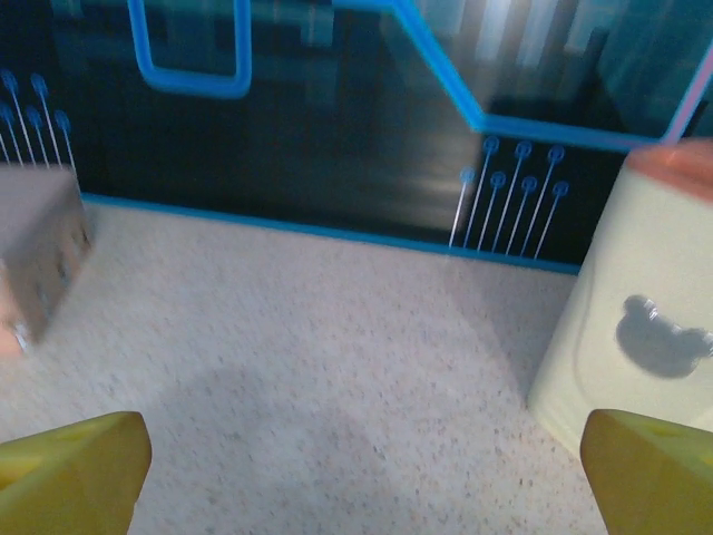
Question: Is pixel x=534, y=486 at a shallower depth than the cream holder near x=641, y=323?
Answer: No

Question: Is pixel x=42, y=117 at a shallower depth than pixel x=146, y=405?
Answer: No

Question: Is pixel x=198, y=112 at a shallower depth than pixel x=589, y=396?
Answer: No

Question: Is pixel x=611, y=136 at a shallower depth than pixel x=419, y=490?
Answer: No

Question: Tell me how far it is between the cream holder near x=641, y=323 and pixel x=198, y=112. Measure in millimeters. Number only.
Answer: 490

